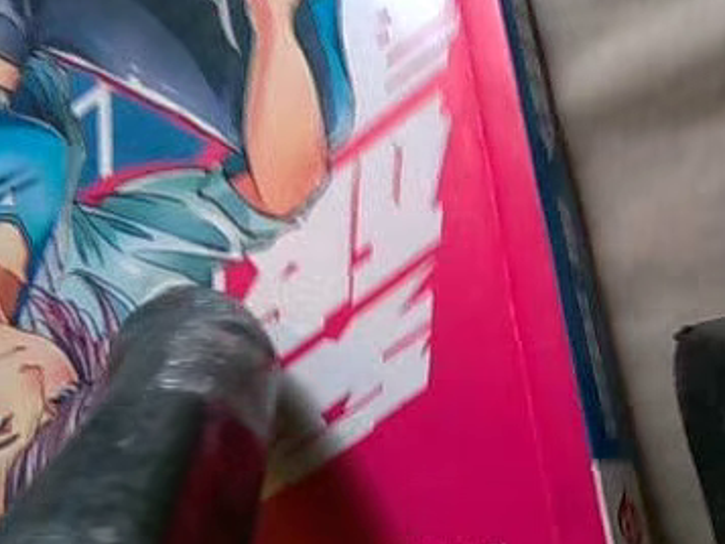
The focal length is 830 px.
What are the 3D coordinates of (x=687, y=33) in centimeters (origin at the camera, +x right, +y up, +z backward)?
(4.7, 3.5, -11.4)

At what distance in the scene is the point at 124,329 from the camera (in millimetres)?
110

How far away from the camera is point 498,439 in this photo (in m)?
0.100

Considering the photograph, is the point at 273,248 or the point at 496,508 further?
the point at 273,248

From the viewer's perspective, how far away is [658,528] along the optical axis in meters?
0.100

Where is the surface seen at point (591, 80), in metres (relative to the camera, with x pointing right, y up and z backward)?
(0.034, 0.028, -0.117)

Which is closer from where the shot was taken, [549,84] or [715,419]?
[715,419]

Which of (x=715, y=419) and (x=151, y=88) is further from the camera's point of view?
(x=151, y=88)

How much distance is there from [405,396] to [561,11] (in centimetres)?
6.4

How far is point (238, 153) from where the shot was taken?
0.425 feet

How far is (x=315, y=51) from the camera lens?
0.129 metres

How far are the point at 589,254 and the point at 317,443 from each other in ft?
0.149

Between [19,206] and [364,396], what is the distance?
73mm

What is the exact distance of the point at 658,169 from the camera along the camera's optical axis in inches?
4.31

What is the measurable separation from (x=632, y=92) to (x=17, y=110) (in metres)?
0.106

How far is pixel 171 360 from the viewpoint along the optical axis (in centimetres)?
8.1

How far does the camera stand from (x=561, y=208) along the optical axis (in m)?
0.110

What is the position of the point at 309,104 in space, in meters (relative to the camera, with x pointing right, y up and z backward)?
(-0.008, 0.026, -0.127)

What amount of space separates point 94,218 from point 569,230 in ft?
0.251

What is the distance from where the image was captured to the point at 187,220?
0.130 m

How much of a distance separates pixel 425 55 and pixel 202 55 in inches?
1.56
